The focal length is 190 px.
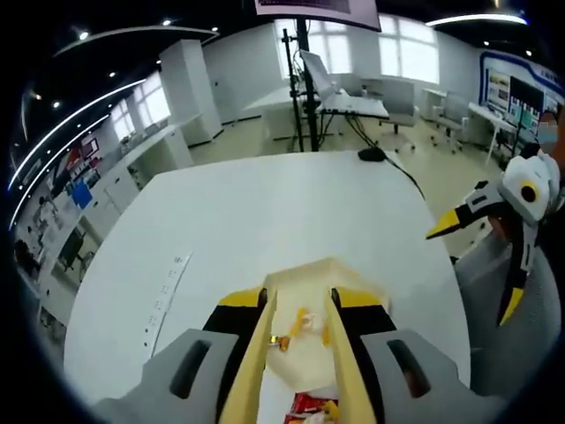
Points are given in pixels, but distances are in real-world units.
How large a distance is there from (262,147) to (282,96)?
34.32 inches

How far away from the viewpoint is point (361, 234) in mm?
370

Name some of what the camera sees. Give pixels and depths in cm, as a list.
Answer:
- tray (327, 267): 30.4 cm
- printed paper strip (168, 291): 31.4 cm
- black stand (308, 82): 67.8 cm
- dark puck (371, 155): 57.0 cm
- sweets (305, 322): 25.2 cm

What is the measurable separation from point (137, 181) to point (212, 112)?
2259mm

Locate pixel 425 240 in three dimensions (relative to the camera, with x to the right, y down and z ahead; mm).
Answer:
(274, 67, 324)

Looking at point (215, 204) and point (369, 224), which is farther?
point (215, 204)

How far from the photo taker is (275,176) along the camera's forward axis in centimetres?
58.4

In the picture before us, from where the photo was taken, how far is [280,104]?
69.93 inches

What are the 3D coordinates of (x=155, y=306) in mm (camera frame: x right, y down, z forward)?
(-316, 217, 285)

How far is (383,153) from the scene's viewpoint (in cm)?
56.2

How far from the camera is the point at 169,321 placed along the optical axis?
26.0cm

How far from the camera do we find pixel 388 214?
39.8 cm

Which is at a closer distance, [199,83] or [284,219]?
[284,219]

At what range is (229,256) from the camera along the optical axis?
0.376 metres

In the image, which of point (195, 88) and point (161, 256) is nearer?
point (161, 256)

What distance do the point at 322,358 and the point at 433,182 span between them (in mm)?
2046

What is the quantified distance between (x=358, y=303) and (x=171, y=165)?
3.083m

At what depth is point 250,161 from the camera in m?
0.701
